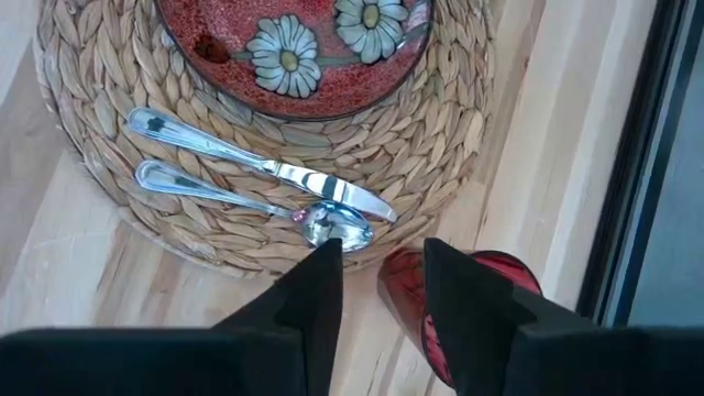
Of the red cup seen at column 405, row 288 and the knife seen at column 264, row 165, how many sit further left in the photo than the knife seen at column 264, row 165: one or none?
none

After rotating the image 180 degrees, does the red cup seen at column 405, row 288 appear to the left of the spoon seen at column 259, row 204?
yes

